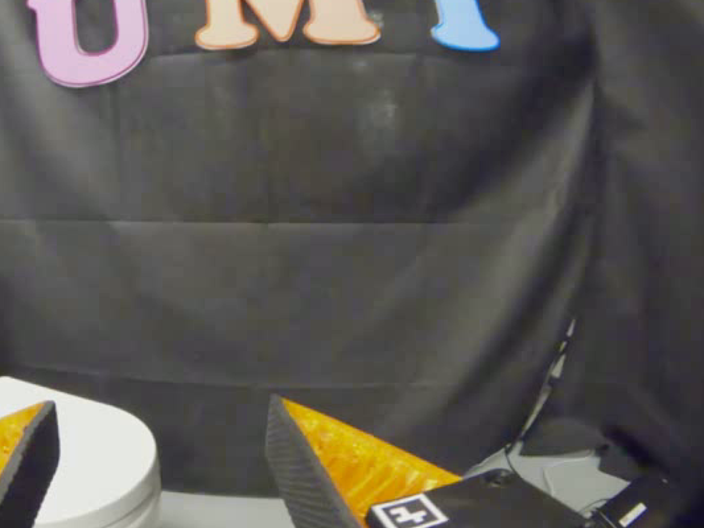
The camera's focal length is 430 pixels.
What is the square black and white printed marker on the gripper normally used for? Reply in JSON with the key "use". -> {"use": "letting a camera detect and track the position of the part it is attached to"}
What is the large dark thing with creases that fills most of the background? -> It is a black cloth hung up as a backdrop.
Which is the closer of the two, the spot at (x=523, y=384) or the spot at (x=3, y=102)? -> spot at (x=3, y=102)
What depth would a depth sensor at the camera report for the spot at (x=85, y=115)? Report lengths in cm. Digits only. -> 66.4
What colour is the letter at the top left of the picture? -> Pinkish purple.
quick check: the spot at (x=168, y=87) or the spot at (x=377, y=334) closer to cam? -> spot at (x=168, y=87)
The spot at (x=412, y=147) to the black cloth wall at (x=308, y=277), how far? Report lengths in cm. Digits only. -> 33.9
